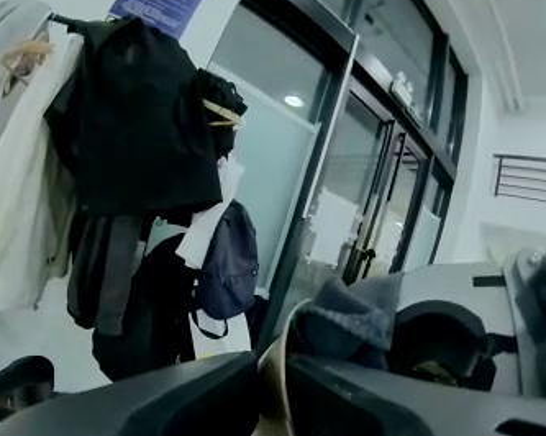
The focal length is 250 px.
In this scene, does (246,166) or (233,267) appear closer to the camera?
(233,267)

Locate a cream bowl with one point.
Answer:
[286,428]

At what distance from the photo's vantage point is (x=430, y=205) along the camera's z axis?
2989 mm

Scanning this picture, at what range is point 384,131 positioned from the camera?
2188mm

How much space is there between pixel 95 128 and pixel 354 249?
205.7cm

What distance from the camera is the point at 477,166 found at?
304.5 centimetres

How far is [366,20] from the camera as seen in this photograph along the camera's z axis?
6.342ft

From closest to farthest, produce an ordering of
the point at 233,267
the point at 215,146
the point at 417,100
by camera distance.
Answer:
the point at 215,146, the point at 233,267, the point at 417,100

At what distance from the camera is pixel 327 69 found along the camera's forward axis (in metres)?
1.819

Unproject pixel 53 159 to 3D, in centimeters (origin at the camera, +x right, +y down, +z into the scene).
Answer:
(-54.6, -15.4, 48.9)

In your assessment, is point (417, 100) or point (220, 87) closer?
point (220, 87)

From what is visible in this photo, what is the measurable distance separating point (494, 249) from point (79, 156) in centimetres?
532.2

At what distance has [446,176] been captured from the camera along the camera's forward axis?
3015 millimetres

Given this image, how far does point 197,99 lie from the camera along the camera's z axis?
63.5 cm

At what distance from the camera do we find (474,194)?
3.037 meters

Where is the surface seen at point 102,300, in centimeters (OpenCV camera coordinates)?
(-43.6, 20.8, 53.5)

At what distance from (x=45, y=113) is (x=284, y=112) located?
54.88 inches

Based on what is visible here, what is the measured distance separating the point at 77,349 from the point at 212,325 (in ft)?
2.135
